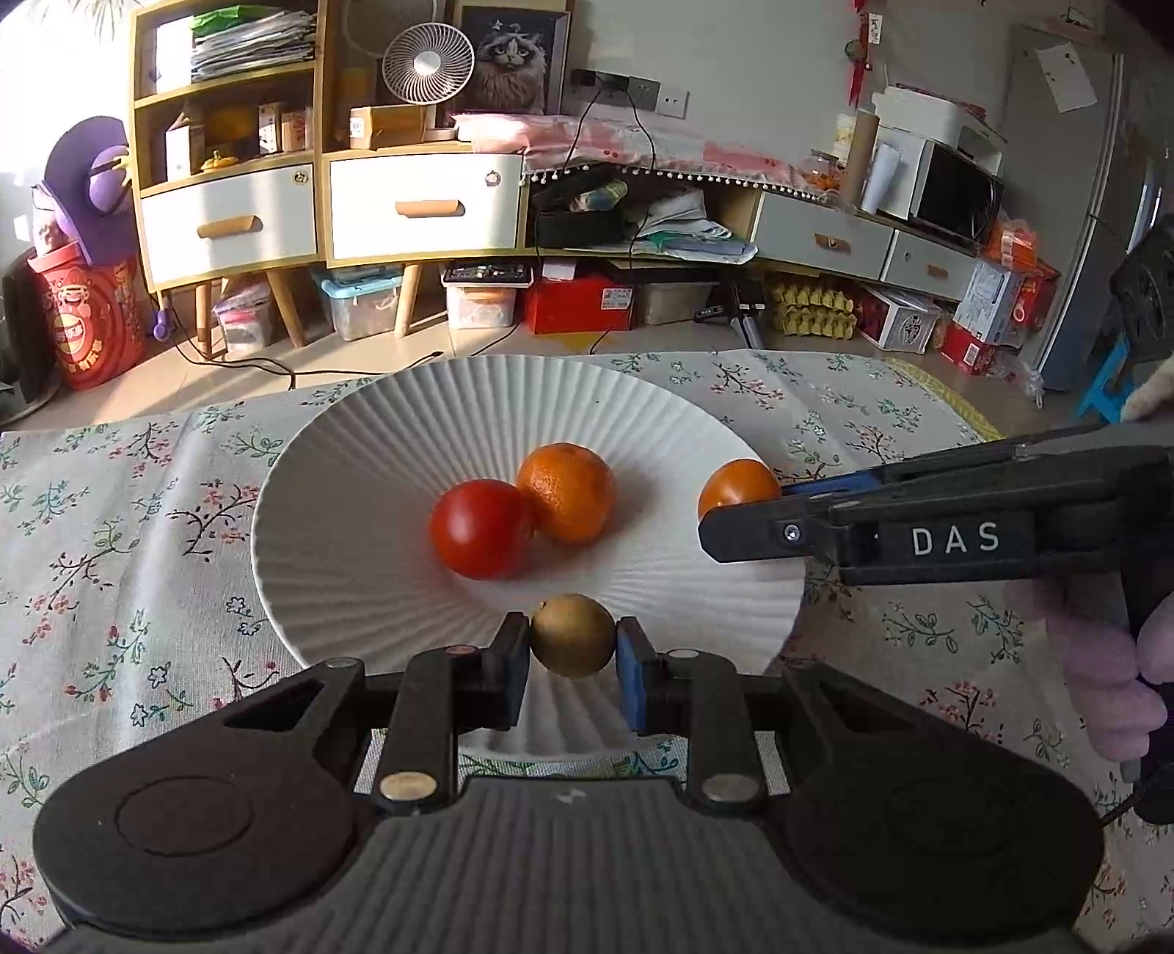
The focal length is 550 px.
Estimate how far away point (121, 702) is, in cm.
14.4
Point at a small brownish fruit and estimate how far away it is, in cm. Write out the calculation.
Position in the image: (573, 635)
Edges: (573, 594), (573, 679)
Apparent size = 679 - 594 = 85 px
Real size ≈ 2.3 cm
Distance = focal length * real size / apparent size = 550 * 2.3 / 85 = 14.9 cm
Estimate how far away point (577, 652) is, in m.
0.136
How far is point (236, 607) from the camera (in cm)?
18.5
